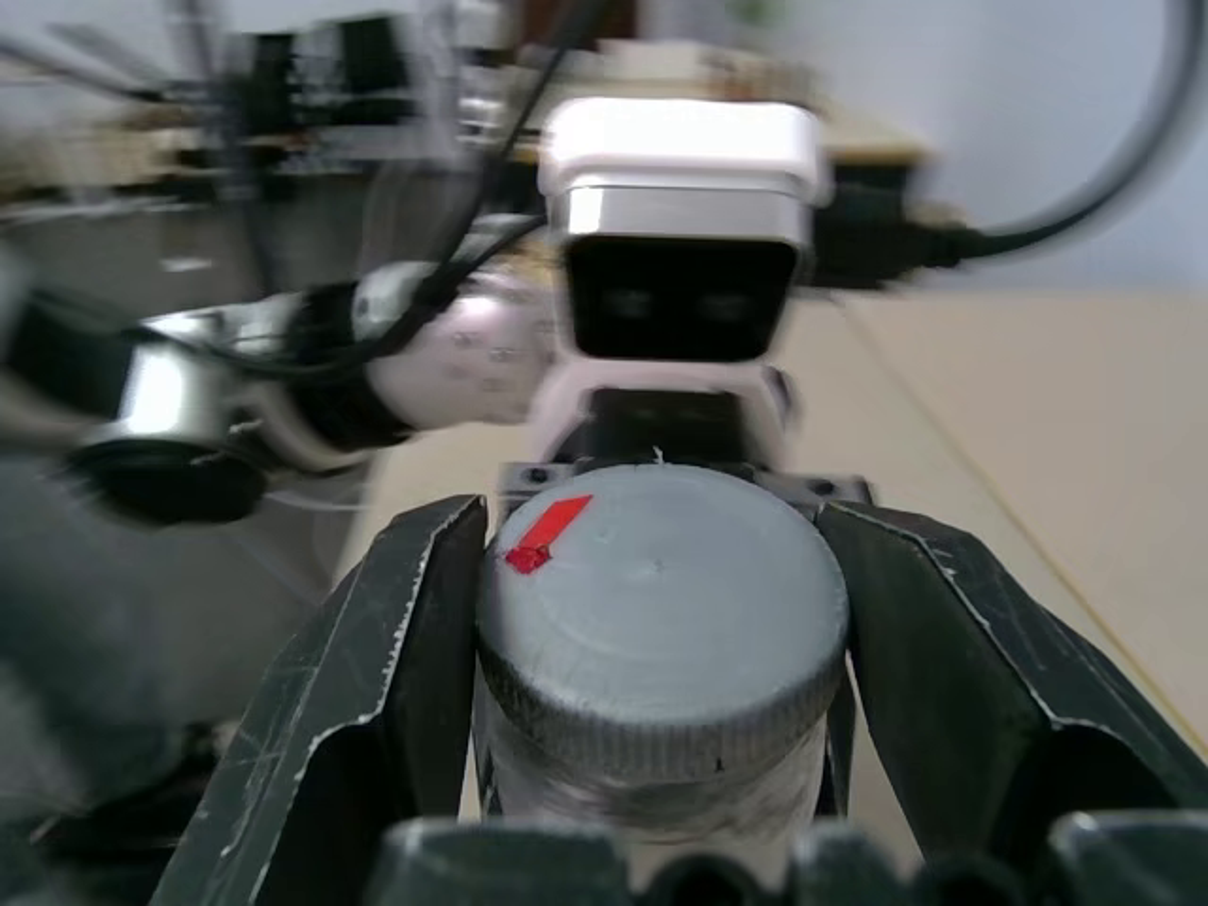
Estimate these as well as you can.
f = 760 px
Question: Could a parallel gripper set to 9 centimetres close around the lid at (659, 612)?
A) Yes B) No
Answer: A) Yes

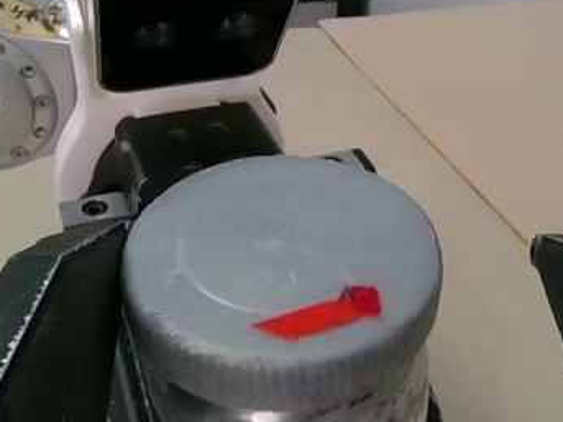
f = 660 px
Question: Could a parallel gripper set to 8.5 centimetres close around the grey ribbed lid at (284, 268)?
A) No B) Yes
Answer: B) Yes

